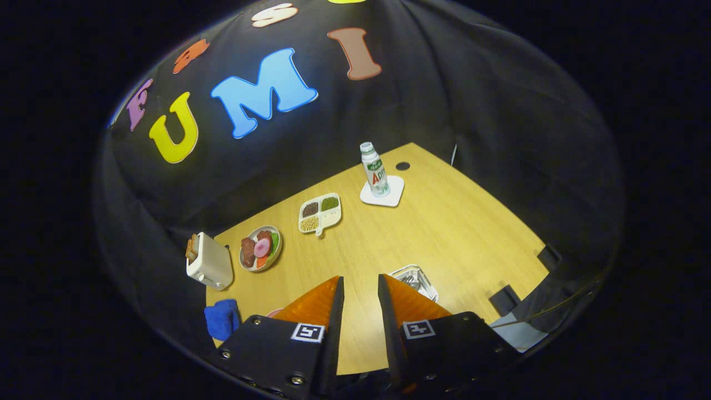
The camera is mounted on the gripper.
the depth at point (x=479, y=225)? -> approximately 42.2 cm
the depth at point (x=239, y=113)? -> approximately 46.7 cm
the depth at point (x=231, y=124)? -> approximately 48.2 cm
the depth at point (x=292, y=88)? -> approximately 48.8 cm
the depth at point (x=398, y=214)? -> approximately 54.4 cm
